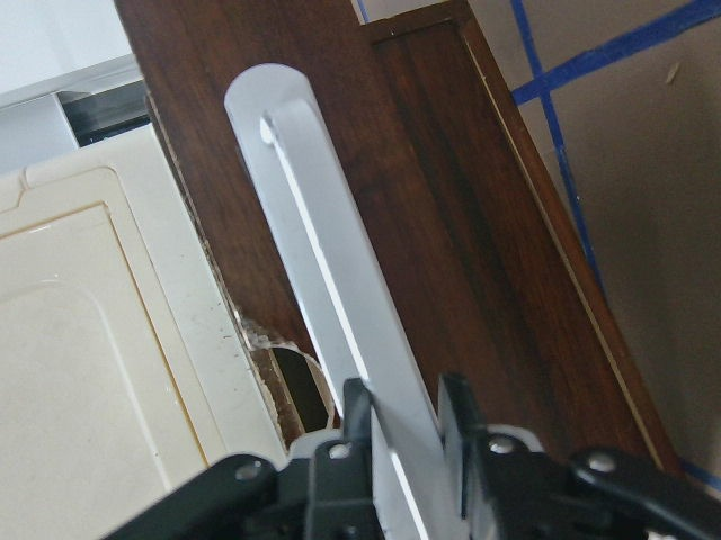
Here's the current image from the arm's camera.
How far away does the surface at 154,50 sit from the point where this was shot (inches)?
Roughly 7.6 inches
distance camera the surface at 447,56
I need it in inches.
Roughly 12.8 inches
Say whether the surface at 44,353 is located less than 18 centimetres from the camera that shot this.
Nope
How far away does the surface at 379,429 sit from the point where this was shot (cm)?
Roughly 13.9 centimetres
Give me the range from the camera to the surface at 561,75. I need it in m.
Roughly 0.277 metres
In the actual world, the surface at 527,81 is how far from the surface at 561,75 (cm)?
Roughly 3.1 centimetres
